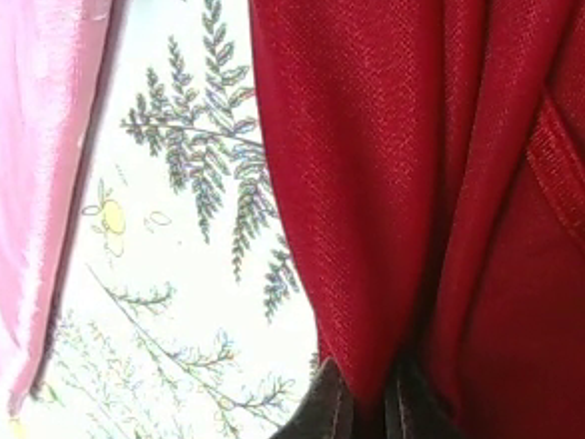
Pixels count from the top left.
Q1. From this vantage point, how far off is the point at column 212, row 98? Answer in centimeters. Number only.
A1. 17.9

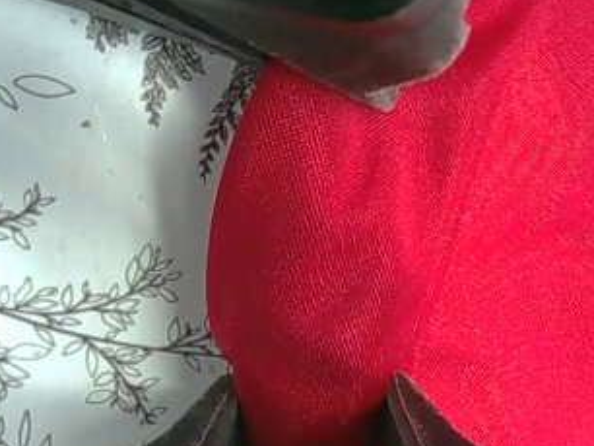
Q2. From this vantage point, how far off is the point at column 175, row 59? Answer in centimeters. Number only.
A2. 13.5

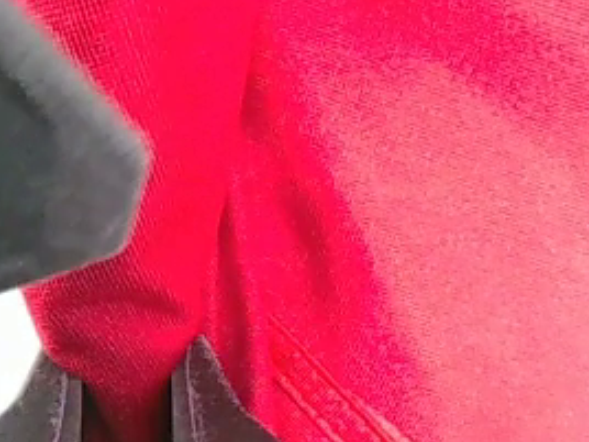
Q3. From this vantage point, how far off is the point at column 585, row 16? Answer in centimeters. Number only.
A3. 13.6

